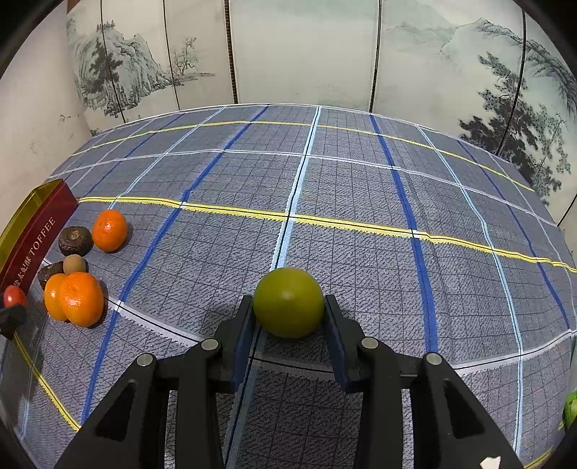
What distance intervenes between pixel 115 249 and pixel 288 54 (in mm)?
751

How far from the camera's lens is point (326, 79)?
1.904ft

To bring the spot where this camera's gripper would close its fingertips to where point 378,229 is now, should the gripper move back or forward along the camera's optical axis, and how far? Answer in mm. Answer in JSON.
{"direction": "forward", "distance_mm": 36}

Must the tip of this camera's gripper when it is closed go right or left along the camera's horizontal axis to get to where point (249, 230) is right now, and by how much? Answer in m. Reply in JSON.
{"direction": "left", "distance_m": 0.029}

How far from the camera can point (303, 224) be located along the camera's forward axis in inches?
6.69

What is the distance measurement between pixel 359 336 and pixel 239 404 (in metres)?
0.071

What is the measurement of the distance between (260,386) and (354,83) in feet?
2.630

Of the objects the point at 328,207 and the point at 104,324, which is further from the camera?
the point at 328,207

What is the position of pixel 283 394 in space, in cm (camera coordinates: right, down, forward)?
(-0.2, 7.6, 9.5)

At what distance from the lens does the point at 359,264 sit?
0.476 feet

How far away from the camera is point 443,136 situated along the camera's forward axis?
332 millimetres

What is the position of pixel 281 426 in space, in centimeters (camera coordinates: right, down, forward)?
(-0.3, 9.1, 8.3)

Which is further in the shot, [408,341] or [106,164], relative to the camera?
[106,164]

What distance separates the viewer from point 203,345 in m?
0.074

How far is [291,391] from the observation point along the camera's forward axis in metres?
0.095

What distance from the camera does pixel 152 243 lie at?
0.161m

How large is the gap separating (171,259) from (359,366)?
0.143m

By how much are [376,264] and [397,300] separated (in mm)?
29

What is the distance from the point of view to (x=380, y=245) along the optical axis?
0.155 m

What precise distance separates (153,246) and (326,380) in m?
0.158

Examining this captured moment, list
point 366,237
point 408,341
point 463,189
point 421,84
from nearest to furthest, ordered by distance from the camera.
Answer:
point 408,341, point 366,237, point 463,189, point 421,84

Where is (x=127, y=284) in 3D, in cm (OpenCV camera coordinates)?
(-12.1, 3.0, 13.5)

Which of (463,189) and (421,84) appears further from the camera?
(421,84)

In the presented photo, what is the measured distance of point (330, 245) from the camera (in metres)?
0.156

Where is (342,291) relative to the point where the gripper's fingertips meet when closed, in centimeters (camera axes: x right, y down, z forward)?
(3.4, -0.8, 0.4)

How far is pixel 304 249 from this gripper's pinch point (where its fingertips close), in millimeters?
43

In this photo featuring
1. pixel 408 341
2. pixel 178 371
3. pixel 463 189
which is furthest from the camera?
pixel 463 189
